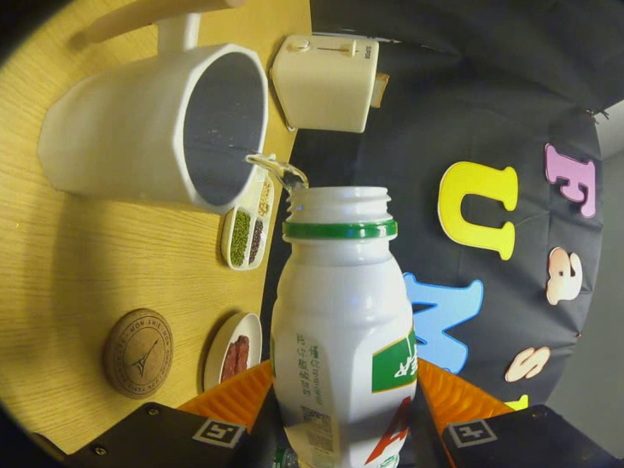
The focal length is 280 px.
The distance from the camera to point x=165, y=247 minus the distance to point x=388, y=266 comes out to 16.2 centimetres.
Taking depth into account, point x=222, y=270 and point x=409, y=281 are 51.8 centimetres apart.
In the real scene, point x=165, y=247 and point x=469, y=445 are separated by 28.5 centimetres, point to point.
